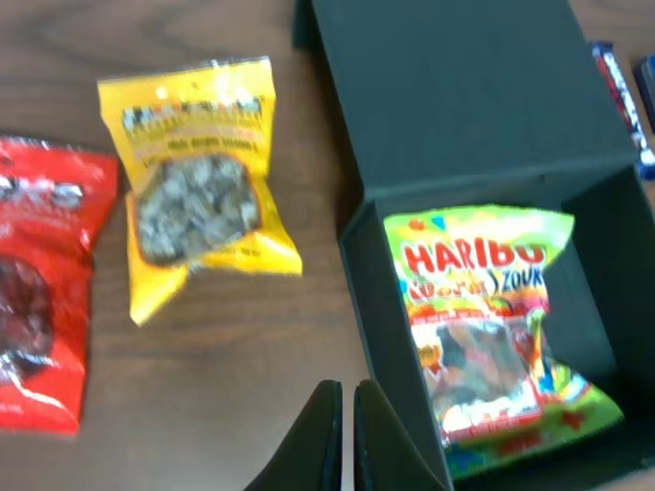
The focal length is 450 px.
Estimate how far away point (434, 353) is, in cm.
29.5
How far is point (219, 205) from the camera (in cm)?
26.8
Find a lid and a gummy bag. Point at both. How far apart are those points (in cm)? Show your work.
Lid: at (474, 93), depth ≈ 28.6 cm
Gummy bag: at (516, 404), depth ≈ 28.2 cm
Difference across the image ≈ 20.2 cm
Depth difference = 28.6 - 28.2 = 0.4 cm
Distance = √(difference across the image² + depth difference²) = √(20.2² + 0.4²) = 20.2 cm
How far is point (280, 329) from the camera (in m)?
0.30
